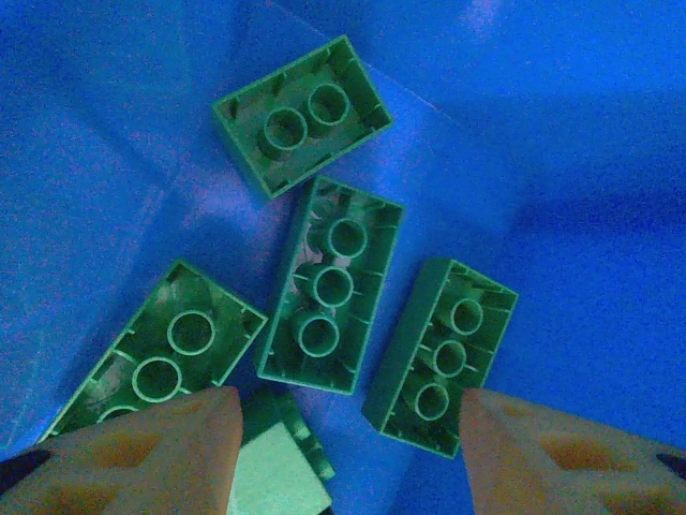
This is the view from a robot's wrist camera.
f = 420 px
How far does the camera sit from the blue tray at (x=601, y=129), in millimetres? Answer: 130
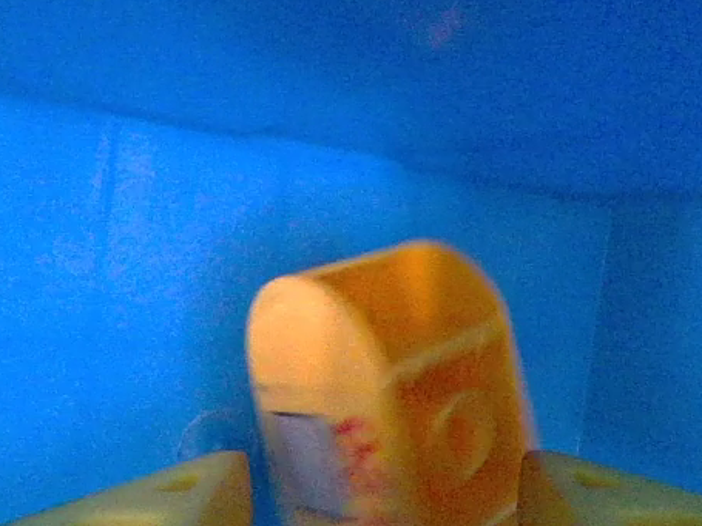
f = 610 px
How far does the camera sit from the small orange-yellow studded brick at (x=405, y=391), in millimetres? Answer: 88
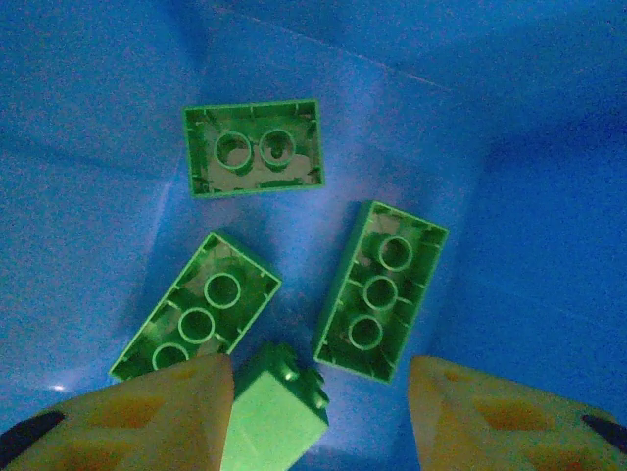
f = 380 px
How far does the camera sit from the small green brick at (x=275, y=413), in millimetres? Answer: 131
